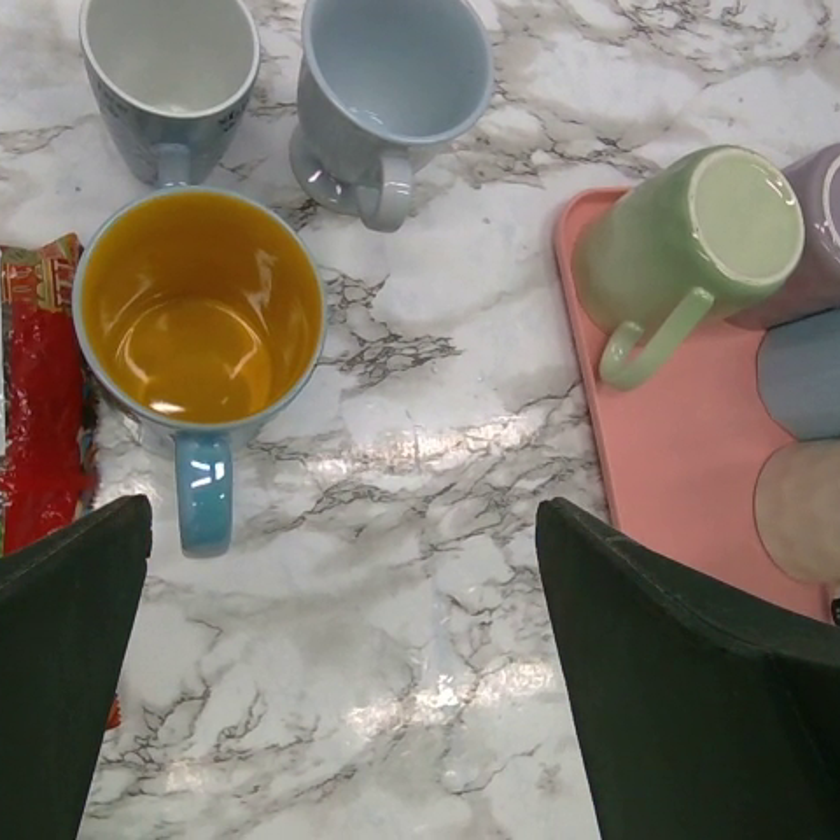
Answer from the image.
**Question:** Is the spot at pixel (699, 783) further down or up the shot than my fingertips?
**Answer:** Down.

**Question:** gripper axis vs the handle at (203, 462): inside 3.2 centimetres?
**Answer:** No.

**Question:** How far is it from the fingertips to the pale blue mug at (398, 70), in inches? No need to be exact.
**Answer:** 10 inches.

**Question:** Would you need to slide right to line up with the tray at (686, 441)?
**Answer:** Yes.

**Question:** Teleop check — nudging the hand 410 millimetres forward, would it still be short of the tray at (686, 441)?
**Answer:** No.

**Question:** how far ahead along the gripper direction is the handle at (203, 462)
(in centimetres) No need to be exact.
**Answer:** 6 centimetres.

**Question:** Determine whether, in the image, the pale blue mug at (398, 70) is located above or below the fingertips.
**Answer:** Above.

